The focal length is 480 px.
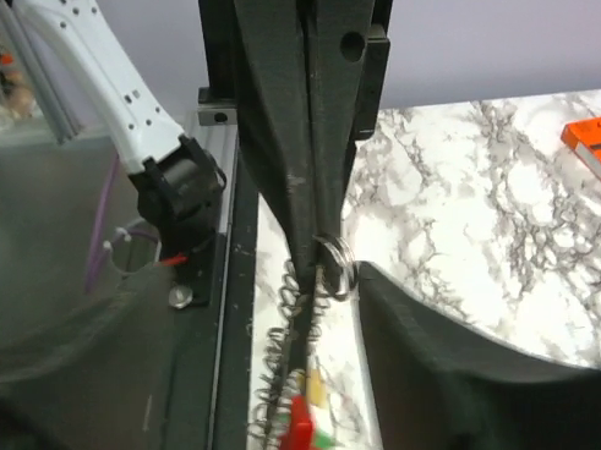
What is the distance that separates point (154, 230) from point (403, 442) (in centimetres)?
58.5

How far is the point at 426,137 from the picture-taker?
0.71 metres

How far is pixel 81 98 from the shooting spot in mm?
770

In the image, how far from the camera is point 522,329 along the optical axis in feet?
1.62

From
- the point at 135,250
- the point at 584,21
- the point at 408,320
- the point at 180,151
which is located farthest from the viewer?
the point at 584,21

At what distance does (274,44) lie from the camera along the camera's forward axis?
0.15 meters

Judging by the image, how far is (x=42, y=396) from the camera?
0.212 feet

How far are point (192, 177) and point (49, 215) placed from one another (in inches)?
11.52

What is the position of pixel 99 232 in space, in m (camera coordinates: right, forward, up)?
(-0.267, 0.626, -0.010)

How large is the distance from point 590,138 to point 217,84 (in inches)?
24.13

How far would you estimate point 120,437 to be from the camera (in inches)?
3.76

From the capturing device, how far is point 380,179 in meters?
0.66

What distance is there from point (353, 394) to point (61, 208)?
19.12 inches

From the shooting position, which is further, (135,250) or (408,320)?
(135,250)

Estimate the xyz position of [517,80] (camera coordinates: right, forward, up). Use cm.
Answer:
(35.0, 78.1, 23.5)

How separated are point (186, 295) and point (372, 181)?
0.29 meters

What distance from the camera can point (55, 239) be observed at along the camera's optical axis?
0.64 metres

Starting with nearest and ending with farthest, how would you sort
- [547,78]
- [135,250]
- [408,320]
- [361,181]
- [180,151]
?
1. [408,320]
2. [180,151]
3. [135,250]
4. [361,181]
5. [547,78]

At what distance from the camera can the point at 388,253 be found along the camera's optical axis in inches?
22.56

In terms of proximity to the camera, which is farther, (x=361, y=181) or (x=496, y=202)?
(x=361, y=181)

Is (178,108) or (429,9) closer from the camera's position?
(429,9)

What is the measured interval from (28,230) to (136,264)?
18.9cm

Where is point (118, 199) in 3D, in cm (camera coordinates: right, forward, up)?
(-26.2, 67.8, 3.6)
